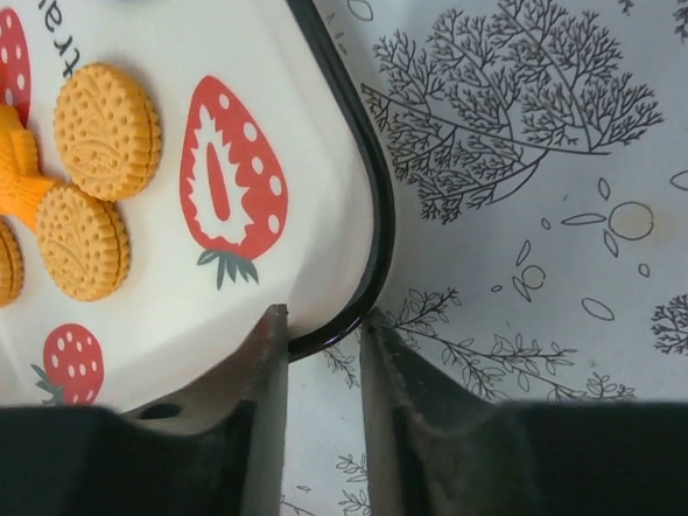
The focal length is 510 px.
What lateral offset separates the cookies from the gripper's fingertips (centimetres)? -> Left 7.9 cm.
How much left-right adjustment before the fingers are lined up with the strawberry tray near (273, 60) (centimetres)? -> Left 1.6 cm.
Would the hand remain short of the cookies following a 5 cm forward move along its axis? -> Yes.
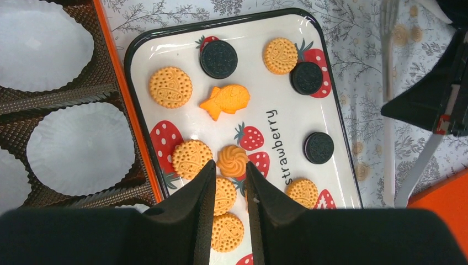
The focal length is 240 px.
What lateral offset separates the tray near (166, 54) from the gripper's fingertips (centimetres)? -> Left 7.9 cm.
How much left-right adjustment before the fingers are lined up with the orange box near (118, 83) (centimetres)? -> Left 10.7 cm.
Would the hand remain short of the orange box following a 6.2 cm forward move along its axis? -> Yes.
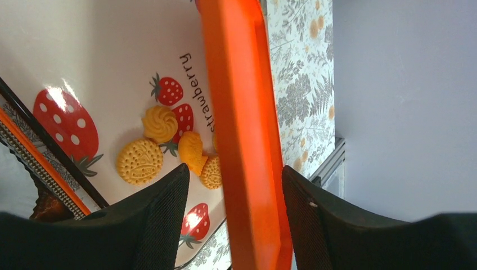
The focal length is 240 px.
What lateral offset separates the white strawberry plate near (102, 67) from the gripper's fingertips (centimetres)? -> Left 12.2 cm.
Would the hand remain short of the white strawberry plate near (102, 67) following a 8 cm forward move along its axis? -> Yes.
